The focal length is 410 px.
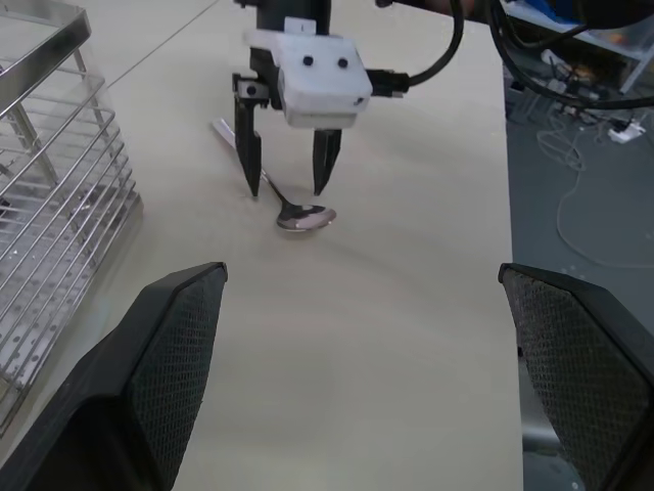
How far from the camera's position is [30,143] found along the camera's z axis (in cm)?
17.5

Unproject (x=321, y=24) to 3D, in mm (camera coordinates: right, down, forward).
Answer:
(-3, -135, 244)

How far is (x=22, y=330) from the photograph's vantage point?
0.21 m

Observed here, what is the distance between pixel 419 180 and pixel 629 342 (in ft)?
0.98

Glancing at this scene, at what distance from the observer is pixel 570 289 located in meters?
0.08

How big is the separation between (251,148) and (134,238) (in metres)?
0.10

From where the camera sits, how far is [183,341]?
7.4 centimetres

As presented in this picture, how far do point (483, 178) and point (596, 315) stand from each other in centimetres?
32.8

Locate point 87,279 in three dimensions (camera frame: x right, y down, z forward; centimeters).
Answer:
(-14.5, 2.0, 24.2)

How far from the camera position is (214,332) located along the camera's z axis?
91 millimetres

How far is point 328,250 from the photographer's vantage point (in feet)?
0.95

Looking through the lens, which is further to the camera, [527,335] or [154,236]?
[154,236]

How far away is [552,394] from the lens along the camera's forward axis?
0.08 metres

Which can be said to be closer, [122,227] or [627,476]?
[627,476]

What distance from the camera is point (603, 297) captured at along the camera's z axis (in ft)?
0.24

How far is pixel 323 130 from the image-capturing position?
286mm

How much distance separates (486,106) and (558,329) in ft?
1.46

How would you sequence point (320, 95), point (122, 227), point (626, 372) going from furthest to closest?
point (122, 227) > point (320, 95) > point (626, 372)

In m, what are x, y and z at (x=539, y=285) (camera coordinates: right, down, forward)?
(0.045, 0.008, 0.085)

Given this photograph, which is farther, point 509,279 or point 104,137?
point 104,137

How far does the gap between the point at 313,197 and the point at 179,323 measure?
25.4 centimetres

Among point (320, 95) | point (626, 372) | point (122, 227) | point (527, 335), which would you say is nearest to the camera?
point (626, 372)

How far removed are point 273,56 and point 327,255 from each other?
0.433 feet
